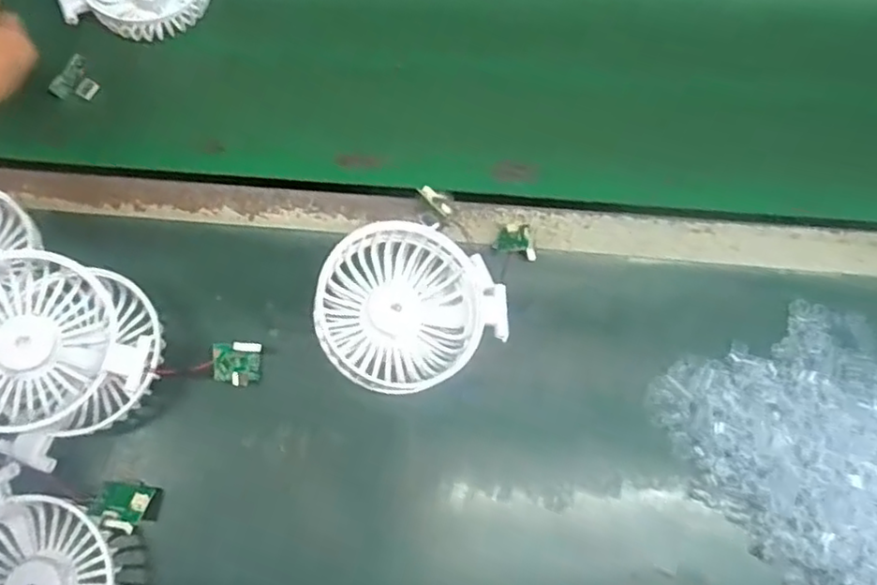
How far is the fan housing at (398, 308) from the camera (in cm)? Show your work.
Edge pixels: (312, 313), (508, 313)
True size ≈ 11.0 cm
Size in pixels = 508 − 312 = 196 px
Focal length ≈ 650 px
Depth = focal length × true size / size in pixels = 650 × 11.0 / 196 = 36.5 cm
